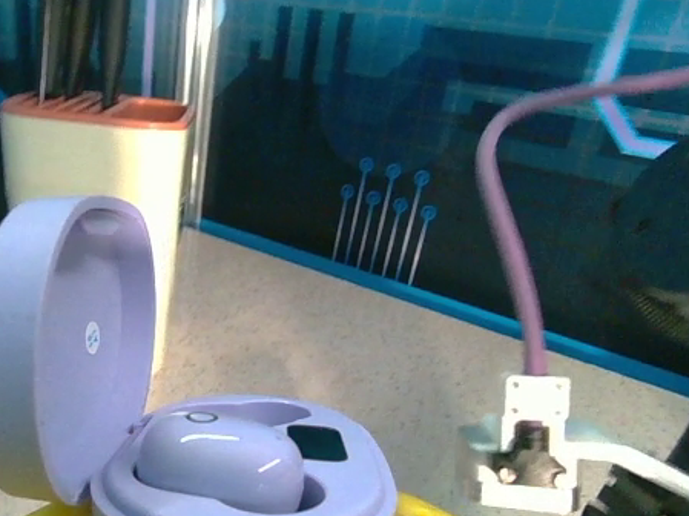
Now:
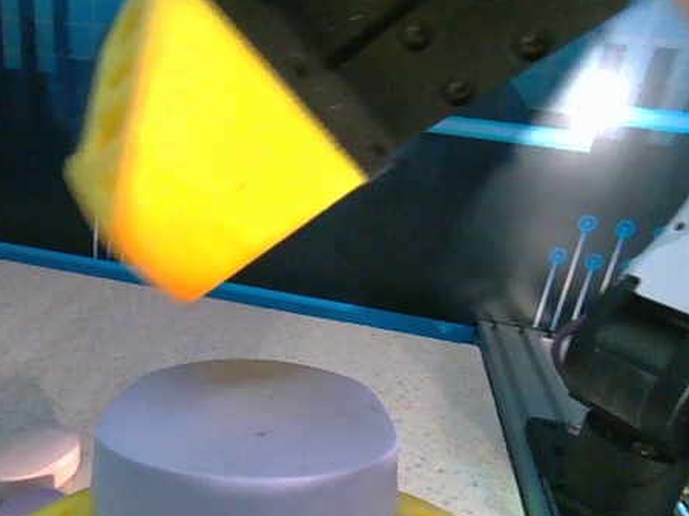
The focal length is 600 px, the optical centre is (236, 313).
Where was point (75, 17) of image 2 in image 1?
[357, 34]
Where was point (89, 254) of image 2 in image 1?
[329, 255]
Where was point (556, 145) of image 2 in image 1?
out of view
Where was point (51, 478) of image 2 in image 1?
hidden
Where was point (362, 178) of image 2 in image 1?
moved
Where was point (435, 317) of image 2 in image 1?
out of view
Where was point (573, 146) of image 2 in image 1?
out of view
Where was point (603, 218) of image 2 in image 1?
out of view
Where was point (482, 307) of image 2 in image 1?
out of view
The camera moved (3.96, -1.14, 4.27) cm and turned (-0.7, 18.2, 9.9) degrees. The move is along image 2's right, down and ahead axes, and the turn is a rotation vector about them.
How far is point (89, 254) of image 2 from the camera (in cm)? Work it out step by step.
Same point in image 1: (329, 255)
Lens distortion: small
Without the rotation = (329, 255) rotated by (0.7, -18.2, -9.9) degrees = (126, 249)
Shift in x = 126 - 89 = 37 px
Pixels from centre = 126 - 236 = -110 px
Depth = (focal length * move right - pixels from centre * move ahead) / shift = (600 * 3.96 - (-110) * 4.27) / 37 = (2376 - (-469.7)) / 37 = 2845.7 / 37 = 76.9 cm
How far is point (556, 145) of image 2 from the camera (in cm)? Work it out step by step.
Same point in image 1: out of view, so can't triangulate
Depth by eye ~ 59.7 cm
